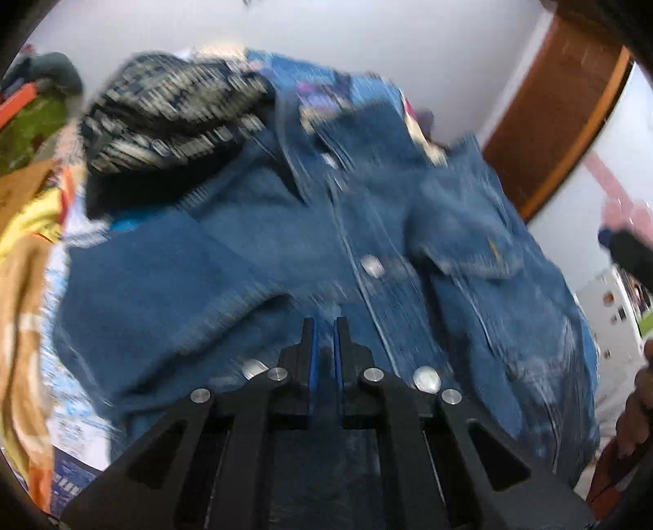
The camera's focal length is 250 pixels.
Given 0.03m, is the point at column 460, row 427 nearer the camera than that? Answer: no
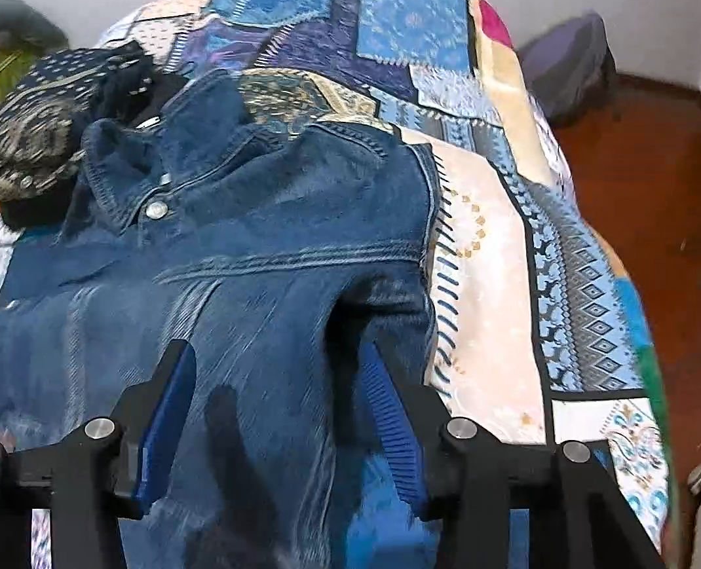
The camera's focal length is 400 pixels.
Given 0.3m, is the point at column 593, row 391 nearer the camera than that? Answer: yes
